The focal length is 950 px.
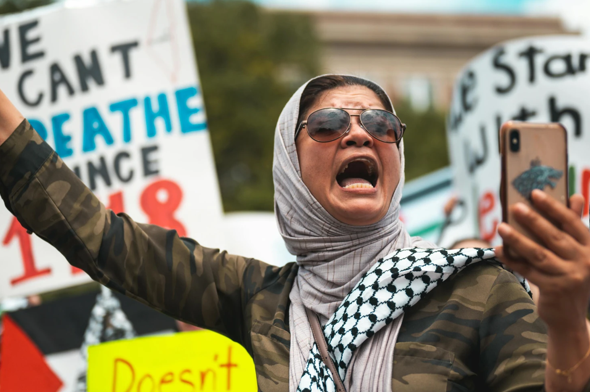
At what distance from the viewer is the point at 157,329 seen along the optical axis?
5.25 meters

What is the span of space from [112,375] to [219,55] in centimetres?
2050

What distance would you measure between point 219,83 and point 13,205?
66.0 feet

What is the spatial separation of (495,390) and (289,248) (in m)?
0.65

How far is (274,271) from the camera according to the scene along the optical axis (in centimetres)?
224

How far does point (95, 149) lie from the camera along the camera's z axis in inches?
197

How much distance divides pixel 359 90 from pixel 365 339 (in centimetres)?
65

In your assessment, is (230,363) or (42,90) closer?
(230,363)

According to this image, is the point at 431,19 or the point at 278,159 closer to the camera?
the point at 278,159

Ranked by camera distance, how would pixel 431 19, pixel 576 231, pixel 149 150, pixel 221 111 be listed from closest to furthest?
pixel 576 231, pixel 149 150, pixel 221 111, pixel 431 19

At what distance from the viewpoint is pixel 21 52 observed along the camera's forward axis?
5.19 m

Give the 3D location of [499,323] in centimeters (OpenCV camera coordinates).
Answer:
(39, 24, 182)

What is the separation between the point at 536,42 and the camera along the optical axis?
5.22m

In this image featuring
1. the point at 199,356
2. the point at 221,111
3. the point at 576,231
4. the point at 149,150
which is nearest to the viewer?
the point at 576,231

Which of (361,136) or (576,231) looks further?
(361,136)

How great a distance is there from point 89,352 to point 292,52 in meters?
22.7

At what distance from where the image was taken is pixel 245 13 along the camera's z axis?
81.2ft

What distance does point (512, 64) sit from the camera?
17.4 ft

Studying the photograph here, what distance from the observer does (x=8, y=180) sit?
2.00m

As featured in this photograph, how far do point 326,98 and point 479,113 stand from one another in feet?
11.1

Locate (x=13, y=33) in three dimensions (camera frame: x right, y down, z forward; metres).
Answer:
(-1.54, -0.89, 5.19)

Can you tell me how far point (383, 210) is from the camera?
2.12 m

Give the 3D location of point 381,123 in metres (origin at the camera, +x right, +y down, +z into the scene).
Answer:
(0.20, -0.17, 2.19)
